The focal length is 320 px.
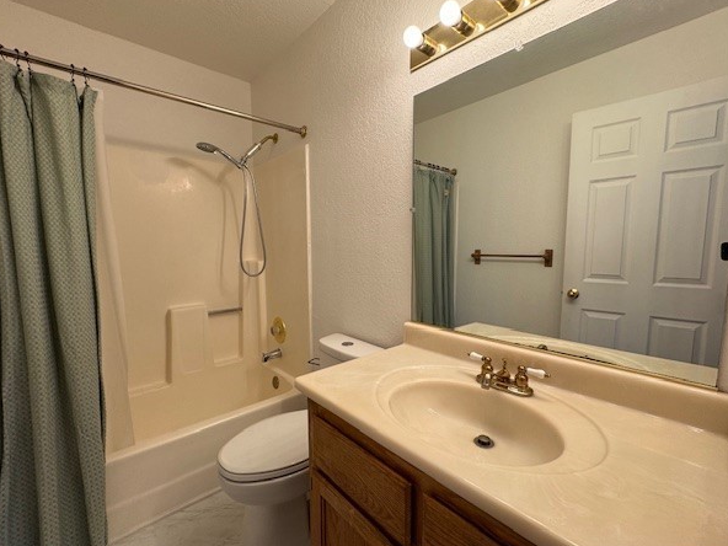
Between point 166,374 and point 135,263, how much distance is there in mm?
675

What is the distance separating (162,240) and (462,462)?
77.8 inches

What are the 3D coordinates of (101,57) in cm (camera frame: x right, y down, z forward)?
(-134, -110, 166)

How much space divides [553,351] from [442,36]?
3.40ft

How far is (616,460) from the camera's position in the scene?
0.54 meters

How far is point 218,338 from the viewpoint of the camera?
210cm

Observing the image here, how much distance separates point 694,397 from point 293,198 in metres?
1.72

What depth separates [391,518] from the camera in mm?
627

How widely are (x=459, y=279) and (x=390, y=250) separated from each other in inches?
12.3

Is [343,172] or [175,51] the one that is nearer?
[343,172]

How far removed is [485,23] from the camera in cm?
98

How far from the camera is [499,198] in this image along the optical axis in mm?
1012

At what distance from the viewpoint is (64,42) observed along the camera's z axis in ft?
5.11

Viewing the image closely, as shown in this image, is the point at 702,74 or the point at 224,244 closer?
the point at 702,74

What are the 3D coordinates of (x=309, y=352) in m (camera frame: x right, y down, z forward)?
(-0.31, 0.45, 1.79)

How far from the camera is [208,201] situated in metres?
2.05

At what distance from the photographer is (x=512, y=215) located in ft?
3.25

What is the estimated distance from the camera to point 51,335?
3.61ft

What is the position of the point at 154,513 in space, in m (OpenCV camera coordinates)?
(-0.89, 1.02, 1.33)

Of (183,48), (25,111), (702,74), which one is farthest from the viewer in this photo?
(183,48)

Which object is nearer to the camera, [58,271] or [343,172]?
[58,271]

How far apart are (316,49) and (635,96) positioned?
138 centimetres

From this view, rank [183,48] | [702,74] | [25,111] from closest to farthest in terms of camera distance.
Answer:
1. [702,74]
2. [25,111]
3. [183,48]
